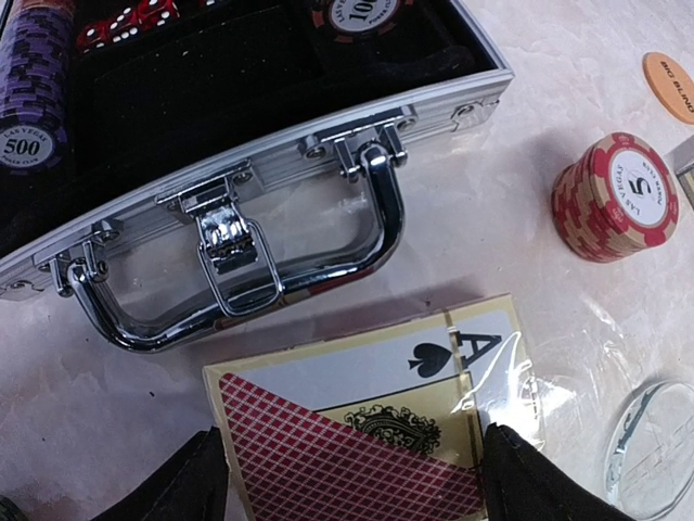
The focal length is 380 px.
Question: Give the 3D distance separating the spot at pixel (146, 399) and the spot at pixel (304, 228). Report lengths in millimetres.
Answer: 82 mm

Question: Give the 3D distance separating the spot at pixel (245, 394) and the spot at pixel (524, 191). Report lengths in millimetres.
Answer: 118 mm

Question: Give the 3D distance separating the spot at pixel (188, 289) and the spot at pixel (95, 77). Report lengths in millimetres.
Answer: 110 mm

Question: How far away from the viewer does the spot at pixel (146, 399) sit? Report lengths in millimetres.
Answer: 115 mm

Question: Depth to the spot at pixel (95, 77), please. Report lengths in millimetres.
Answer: 133 mm

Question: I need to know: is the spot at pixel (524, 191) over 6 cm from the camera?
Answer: yes

